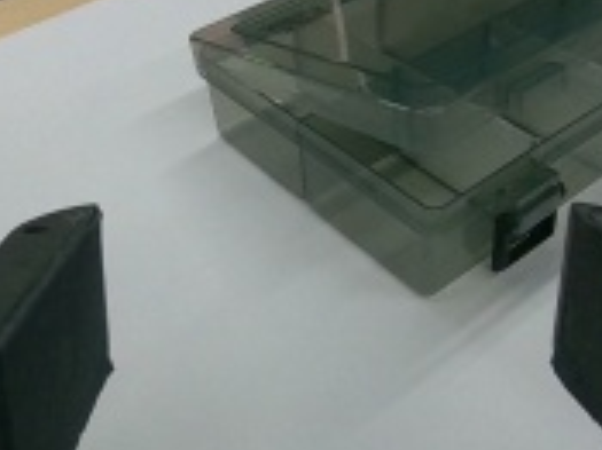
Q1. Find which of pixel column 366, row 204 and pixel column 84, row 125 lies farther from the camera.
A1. Pixel column 84, row 125.

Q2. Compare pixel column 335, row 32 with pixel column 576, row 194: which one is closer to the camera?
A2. The nearer one is pixel column 576, row 194.

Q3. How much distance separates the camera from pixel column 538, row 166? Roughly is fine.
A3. Estimated at 24cm.

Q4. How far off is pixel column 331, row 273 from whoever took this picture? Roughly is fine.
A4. It's about 26cm away.

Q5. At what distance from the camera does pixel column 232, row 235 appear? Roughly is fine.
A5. Its depth is about 27cm.

